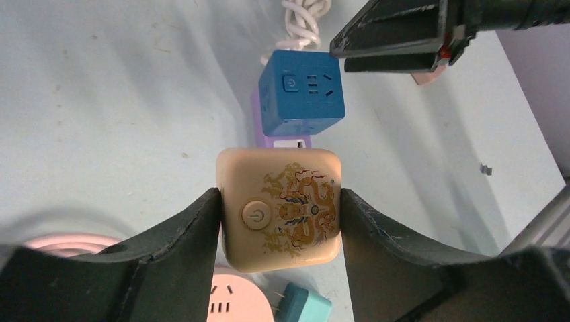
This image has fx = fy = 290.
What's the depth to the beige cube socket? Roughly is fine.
Around 13 centimetres.
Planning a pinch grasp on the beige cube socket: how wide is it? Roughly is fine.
Around 5 centimetres.
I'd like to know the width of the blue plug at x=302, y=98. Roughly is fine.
Around 7 centimetres.
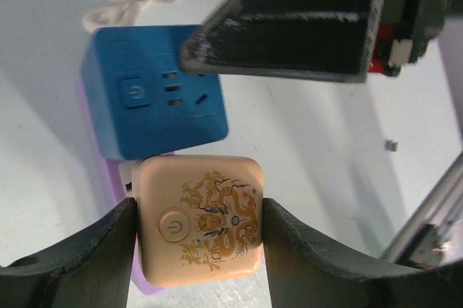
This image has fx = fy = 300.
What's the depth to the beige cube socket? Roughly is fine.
Around 13 centimetres.
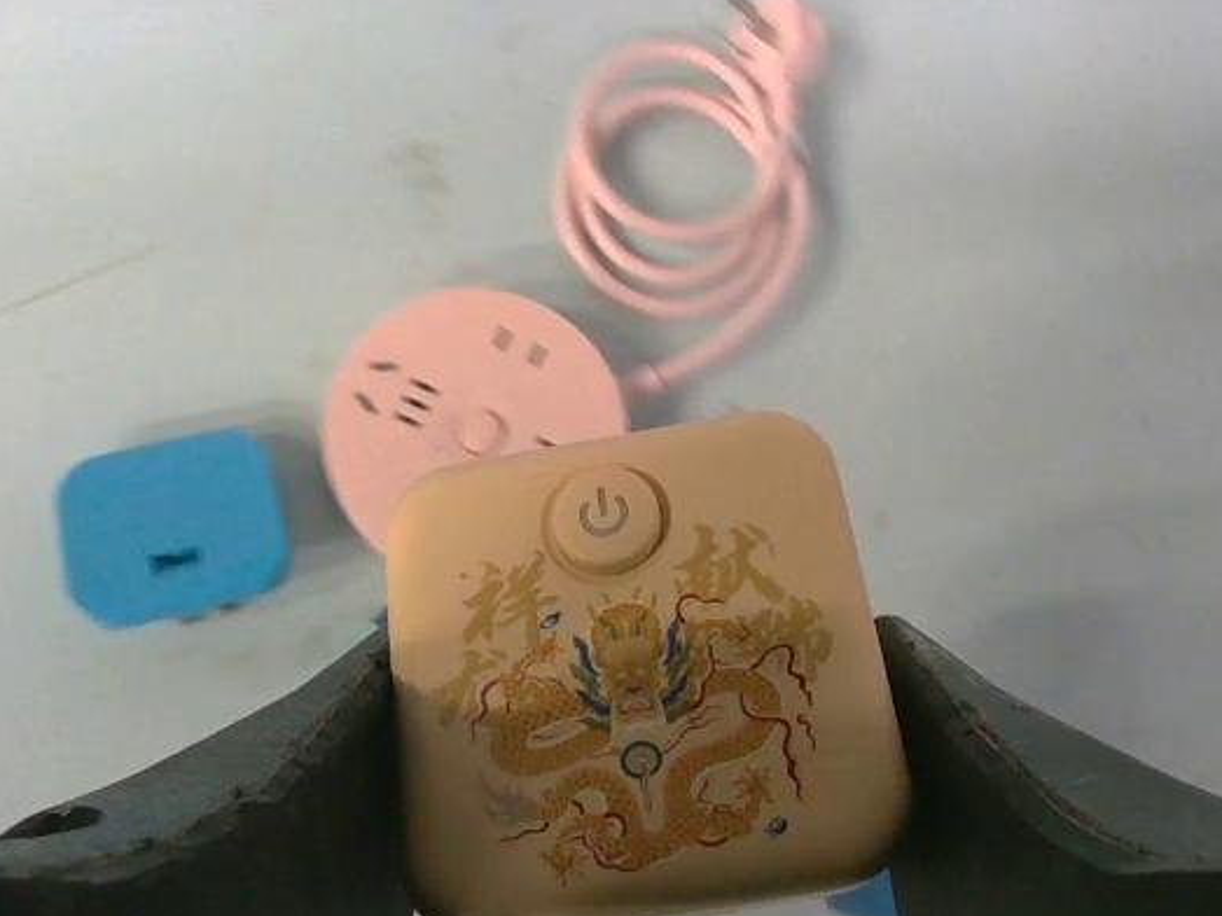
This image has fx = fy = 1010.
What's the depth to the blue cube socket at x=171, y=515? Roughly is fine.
Around 31 centimetres.
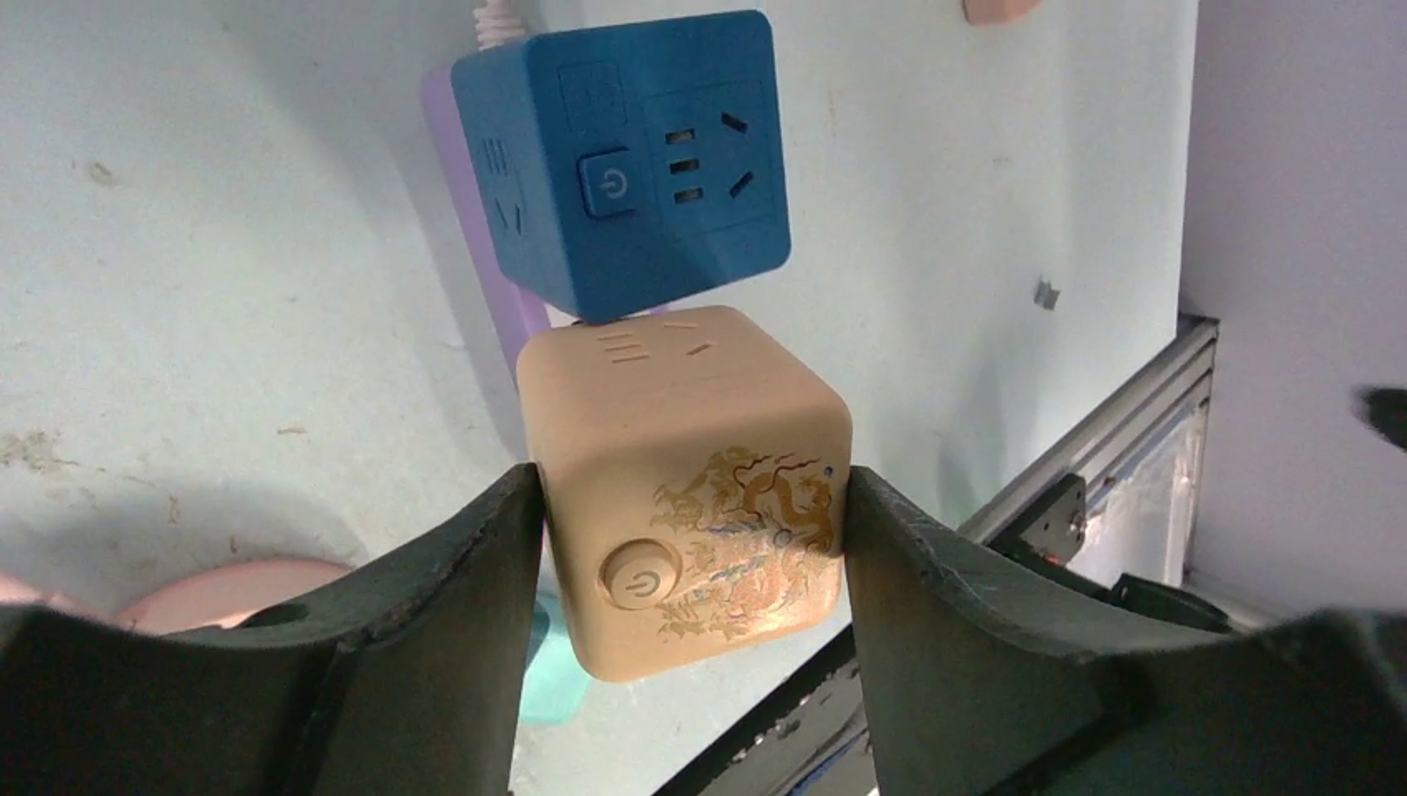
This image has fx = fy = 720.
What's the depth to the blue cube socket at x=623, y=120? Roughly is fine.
Around 15 centimetres.
